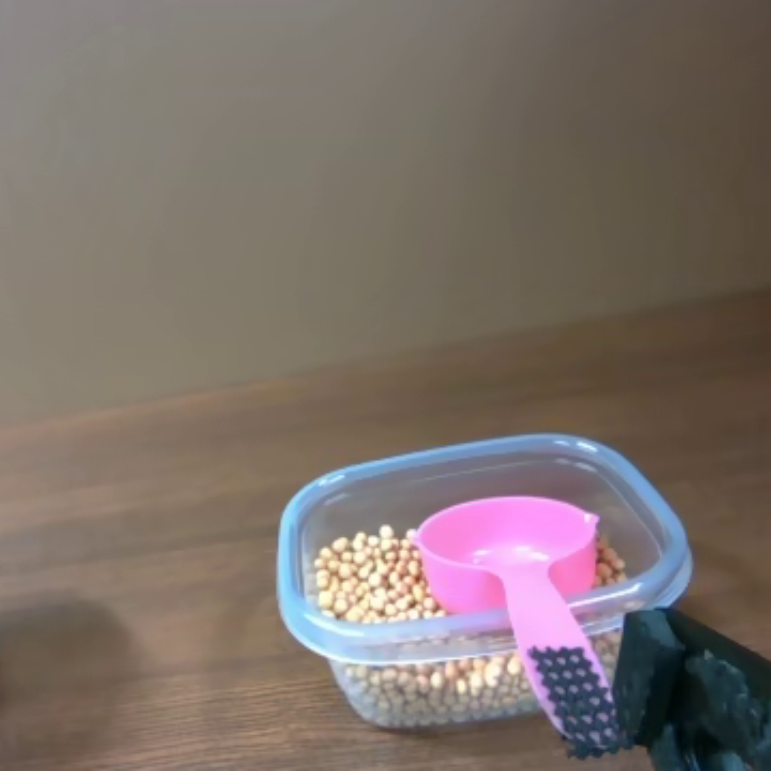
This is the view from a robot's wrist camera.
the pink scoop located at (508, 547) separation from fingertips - 9.8 in
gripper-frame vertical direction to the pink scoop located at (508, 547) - down
